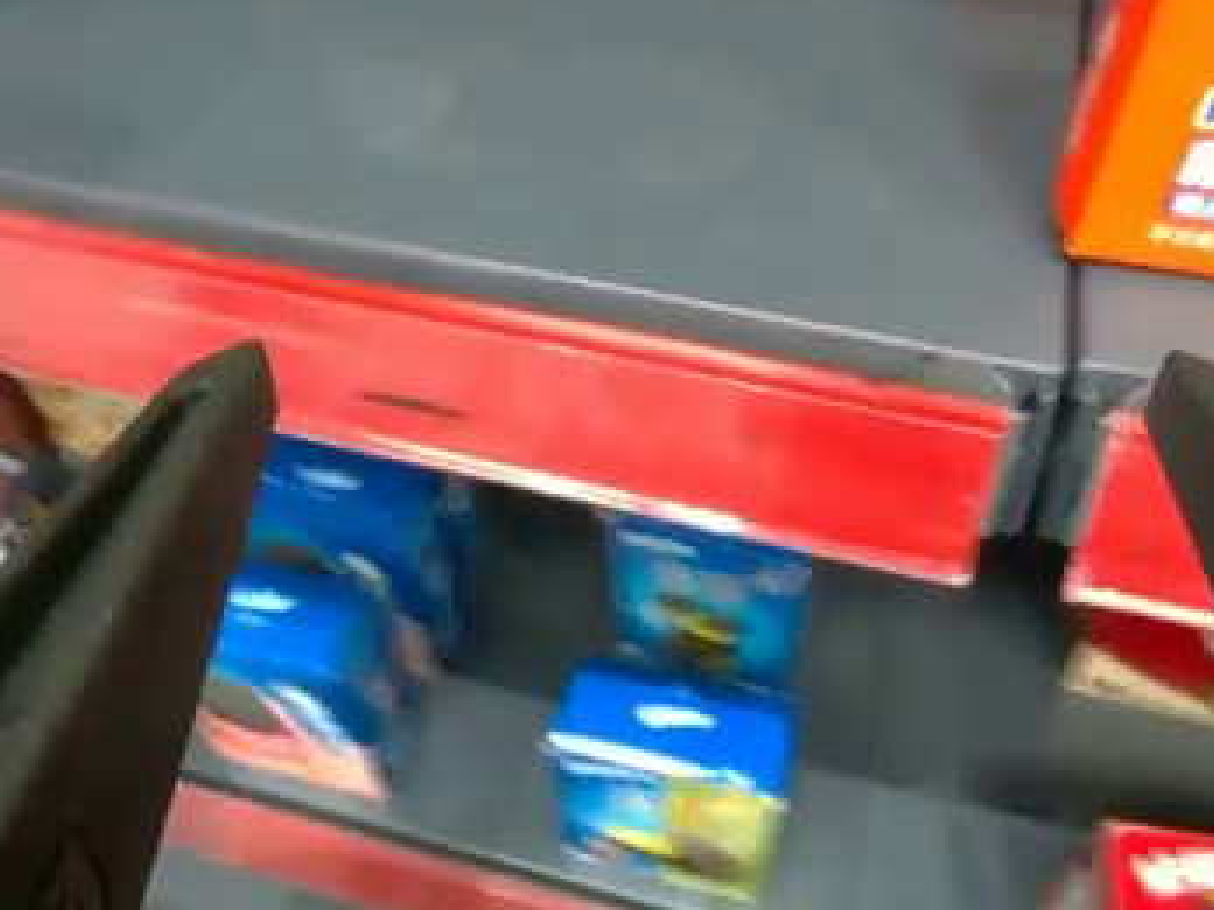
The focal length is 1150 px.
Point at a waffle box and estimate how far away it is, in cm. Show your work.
Position in the image: (669, 747)
Opposite edges: (551, 755), (784, 800)
Size in pixels = √((784 − 551)² + (800 − 755)²) = 237 px
Actual size ≈ 9.9 cm
Distance = focal length × actual size ÷ size in pixels = 1150 × 9.9 ÷ 237 = 48.0 cm
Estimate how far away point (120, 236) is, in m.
0.266
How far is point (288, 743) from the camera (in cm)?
55.2
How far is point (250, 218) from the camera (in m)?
0.261
